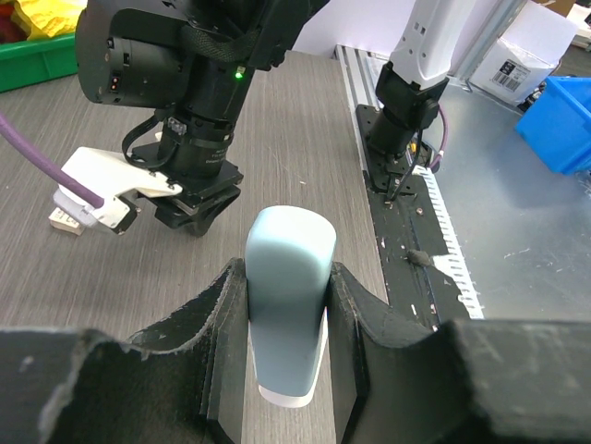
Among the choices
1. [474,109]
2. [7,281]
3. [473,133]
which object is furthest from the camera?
[474,109]

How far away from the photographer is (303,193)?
0.496 meters

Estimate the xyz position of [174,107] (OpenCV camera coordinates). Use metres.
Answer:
(-0.094, -0.090, 0.279)

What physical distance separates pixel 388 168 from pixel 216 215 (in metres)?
0.284

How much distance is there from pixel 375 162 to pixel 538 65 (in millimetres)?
458

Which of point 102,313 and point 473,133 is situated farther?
point 473,133

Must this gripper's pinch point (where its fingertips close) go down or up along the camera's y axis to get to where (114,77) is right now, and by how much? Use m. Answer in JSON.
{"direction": "up", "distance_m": 0.105}

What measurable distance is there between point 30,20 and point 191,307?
1.663 feet

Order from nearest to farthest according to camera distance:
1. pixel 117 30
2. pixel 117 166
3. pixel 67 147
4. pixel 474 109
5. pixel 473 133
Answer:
pixel 117 30, pixel 117 166, pixel 67 147, pixel 473 133, pixel 474 109

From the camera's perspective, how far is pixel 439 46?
418 millimetres

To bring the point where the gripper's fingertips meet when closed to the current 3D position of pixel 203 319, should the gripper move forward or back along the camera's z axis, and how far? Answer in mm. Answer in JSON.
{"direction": "back", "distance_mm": 65}

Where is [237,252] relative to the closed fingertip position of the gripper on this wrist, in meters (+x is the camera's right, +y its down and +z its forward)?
(-0.064, 0.014, 0.267)

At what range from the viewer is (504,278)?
1.622 ft

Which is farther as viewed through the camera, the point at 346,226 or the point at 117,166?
the point at 346,226

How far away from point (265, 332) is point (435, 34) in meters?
0.406

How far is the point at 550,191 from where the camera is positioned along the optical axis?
648 millimetres

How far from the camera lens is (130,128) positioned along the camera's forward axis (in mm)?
486

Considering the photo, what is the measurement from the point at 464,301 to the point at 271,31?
38.5 cm

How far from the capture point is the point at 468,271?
48.6cm

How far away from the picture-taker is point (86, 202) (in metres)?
0.241

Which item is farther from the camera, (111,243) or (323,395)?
(111,243)

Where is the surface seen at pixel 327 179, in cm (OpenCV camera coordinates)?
(4.5, -6.3, 52.2)

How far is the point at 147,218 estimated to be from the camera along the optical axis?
1.351 feet

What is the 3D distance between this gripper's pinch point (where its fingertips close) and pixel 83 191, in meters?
0.167

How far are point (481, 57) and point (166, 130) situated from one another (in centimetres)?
75.6

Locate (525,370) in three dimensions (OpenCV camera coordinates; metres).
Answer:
(0.021, 0.013, 0.032)

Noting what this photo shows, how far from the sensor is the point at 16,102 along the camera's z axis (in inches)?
18.21
